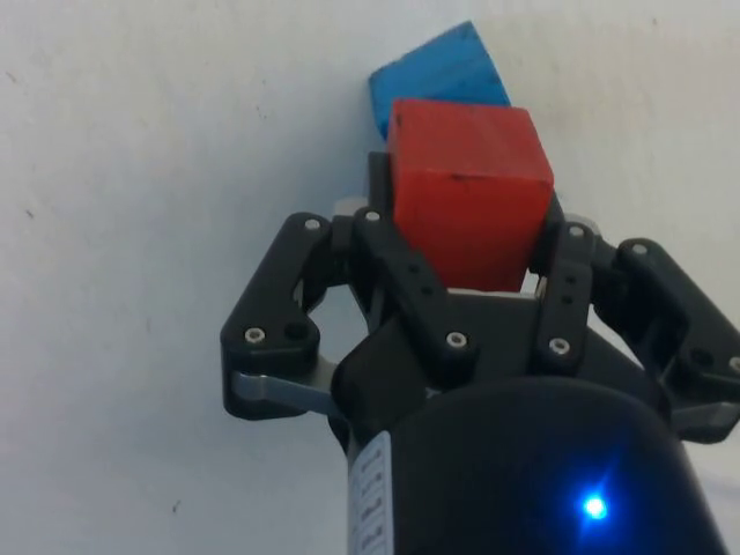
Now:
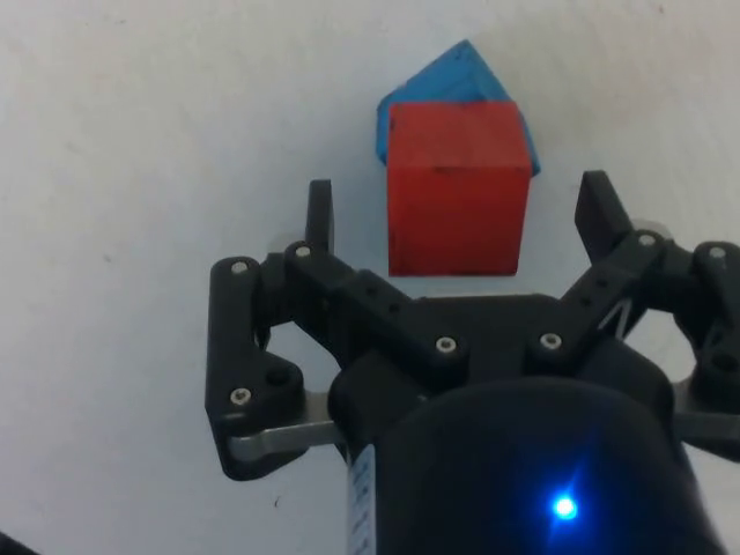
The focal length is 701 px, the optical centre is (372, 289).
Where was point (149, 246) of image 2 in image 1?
[87, 202]
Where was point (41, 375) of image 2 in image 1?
out of view
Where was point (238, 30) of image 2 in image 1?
out of view
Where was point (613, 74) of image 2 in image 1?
[600, 78]
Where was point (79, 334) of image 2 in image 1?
out of view
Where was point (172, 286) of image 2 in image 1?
[106, 250]
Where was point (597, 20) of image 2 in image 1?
[596, 21]
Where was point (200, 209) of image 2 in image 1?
[155, 166]
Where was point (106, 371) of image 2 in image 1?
[8, 342]
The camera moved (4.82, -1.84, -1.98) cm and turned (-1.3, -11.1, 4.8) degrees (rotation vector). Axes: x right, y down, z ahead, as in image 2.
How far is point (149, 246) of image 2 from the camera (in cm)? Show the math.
Match in image 1: (87, 202)
Lens distortion: small
Without the rotation = (87, 202) rotated by (1.3, 11.1, -4.8) degrees = (228, 209)
Disparity in x = 228 − 149 = 79 px
Pixels from centre = 228 − 372 = -144 px
Depth = (focal length × move right − pixels from centre × move ahead) ÷ disparity = (701 × 4.82 − (-144) × (-1.98)) ÷ 79 = (3378.82 − 285.12) ÷ 79 = 3093.7 ÷ 79 = 39.2 cm
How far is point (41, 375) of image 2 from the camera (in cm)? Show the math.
Match in image 1: out of view, so can't triangulate
Estimated depth ≈ 45.7 cm
